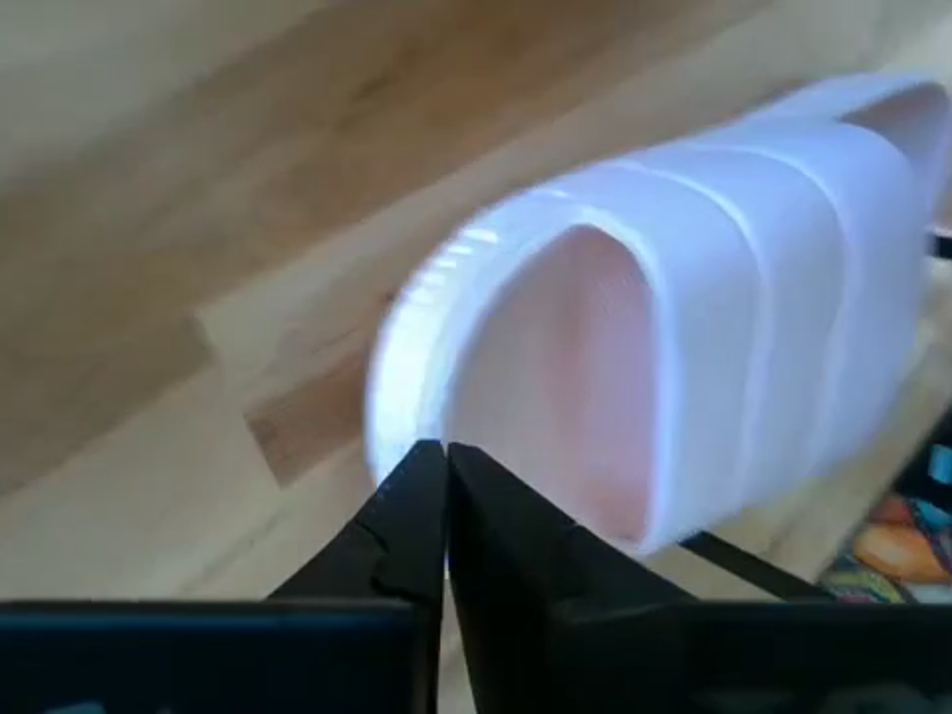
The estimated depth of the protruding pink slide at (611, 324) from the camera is 14.5 centimetres.
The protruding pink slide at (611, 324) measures 9.1 centimetres across.
